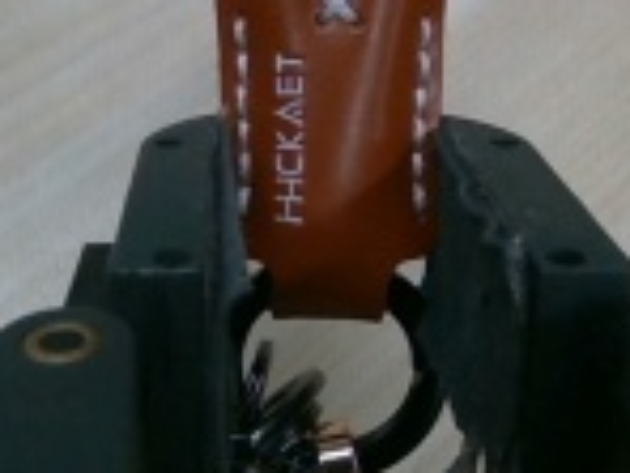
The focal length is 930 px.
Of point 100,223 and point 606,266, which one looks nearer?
point 606,266

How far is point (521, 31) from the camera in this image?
0.168 meters

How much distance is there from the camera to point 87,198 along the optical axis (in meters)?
0.147

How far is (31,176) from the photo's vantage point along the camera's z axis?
0.483 ft

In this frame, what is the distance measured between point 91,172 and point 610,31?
0.098 metres

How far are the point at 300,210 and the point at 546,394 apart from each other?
0.027 meters

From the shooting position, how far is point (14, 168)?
14.7 cm

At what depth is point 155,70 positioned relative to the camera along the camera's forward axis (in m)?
0.156

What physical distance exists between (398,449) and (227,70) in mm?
40

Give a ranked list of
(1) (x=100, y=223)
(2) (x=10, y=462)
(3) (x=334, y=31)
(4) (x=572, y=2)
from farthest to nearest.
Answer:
1. (4) (x=572, y=2)
2. (1) (x=100, y=223)
3. (3) (x=334, y=31)
4. (2) (x=10, y=462)

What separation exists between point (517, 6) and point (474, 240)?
0.100m

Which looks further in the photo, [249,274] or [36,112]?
[36,112]

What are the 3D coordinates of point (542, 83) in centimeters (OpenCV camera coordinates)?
(4.0, -2.8, 16.6)

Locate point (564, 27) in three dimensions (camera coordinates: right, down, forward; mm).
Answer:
(46, -39, 170)

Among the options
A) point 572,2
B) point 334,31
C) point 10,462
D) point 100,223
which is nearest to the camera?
point 10,462

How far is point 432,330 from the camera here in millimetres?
94

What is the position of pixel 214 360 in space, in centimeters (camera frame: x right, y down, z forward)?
(-0.8, 1.0, 7.7)

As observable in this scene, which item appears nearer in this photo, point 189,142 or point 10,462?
point 10,462

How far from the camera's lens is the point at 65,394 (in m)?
0.065

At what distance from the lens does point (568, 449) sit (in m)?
0.079

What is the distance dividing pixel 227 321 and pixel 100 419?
2.3cm

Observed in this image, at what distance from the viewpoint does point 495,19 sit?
0.169 metres

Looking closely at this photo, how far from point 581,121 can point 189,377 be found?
0.111m
